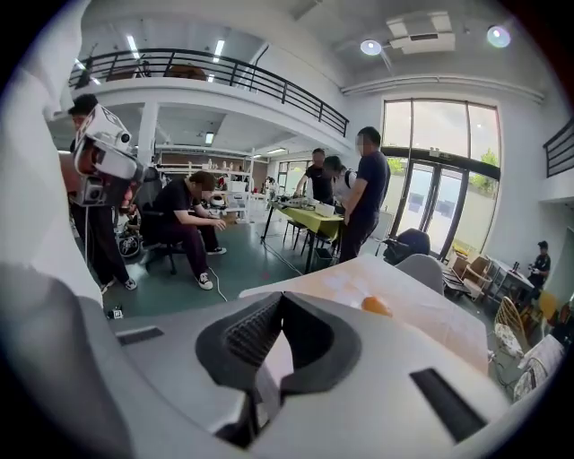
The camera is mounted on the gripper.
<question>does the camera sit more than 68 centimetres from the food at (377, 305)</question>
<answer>No</answer>
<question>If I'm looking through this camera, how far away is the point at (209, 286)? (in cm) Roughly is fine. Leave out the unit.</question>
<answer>119</answer>
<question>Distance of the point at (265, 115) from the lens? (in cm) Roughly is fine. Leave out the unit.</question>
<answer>245</answer>
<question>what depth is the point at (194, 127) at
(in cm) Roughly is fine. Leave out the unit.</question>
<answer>307</answer>
